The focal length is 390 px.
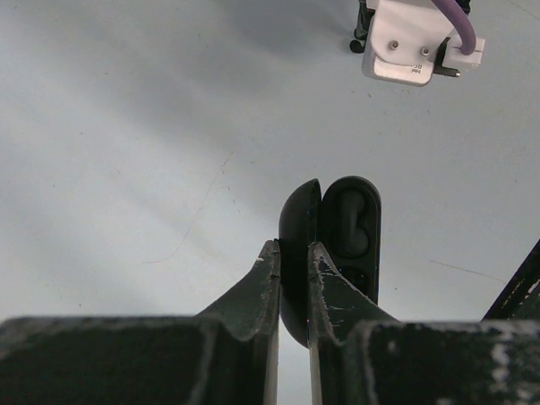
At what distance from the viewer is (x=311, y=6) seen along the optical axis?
1.354ft

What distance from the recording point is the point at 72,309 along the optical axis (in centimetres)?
46.9

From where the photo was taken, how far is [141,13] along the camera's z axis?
0.460 metres

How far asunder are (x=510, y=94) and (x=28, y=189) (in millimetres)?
553

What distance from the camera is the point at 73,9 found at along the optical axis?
482 millimetres

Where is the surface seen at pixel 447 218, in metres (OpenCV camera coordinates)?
(0.179, 0.016, 0.374)

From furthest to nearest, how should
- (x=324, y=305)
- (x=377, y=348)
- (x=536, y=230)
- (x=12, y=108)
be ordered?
(x=12, y=108)
(x=536, y=230)
(x=324, y=305)
(x=377, y=348)

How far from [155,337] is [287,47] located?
0.424m

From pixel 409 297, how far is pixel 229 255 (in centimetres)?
19.4

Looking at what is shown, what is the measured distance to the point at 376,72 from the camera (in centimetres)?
23.7

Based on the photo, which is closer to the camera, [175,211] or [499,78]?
[499,78]

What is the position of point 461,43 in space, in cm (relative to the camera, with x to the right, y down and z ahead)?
(11.1, -9.2, 21.3)

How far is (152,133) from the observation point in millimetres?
452

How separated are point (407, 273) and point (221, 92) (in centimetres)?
27.9

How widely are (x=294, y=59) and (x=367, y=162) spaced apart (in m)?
0.137

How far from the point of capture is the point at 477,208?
36.7 cm

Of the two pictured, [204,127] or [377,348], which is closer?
[377,348]

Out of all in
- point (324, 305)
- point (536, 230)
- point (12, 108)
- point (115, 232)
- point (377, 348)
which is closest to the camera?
point (377, 348)

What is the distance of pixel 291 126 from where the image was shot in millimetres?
414

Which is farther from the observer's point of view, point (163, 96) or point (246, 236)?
point (163, 96)

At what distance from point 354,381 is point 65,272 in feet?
1.667

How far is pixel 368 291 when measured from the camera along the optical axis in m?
0.150

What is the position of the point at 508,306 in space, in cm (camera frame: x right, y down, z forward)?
(23.3, 10.2, 35.7)
